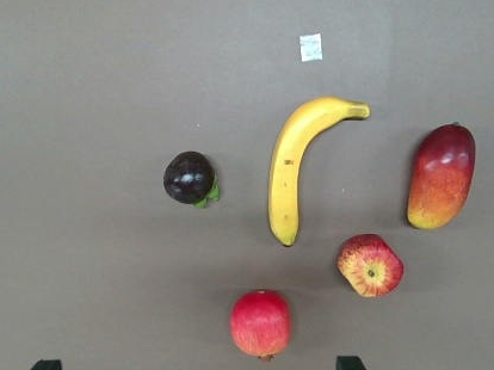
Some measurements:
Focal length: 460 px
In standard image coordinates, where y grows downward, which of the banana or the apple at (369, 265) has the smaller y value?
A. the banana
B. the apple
A
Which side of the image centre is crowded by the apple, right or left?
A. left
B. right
B
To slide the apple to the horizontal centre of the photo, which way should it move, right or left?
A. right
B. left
B
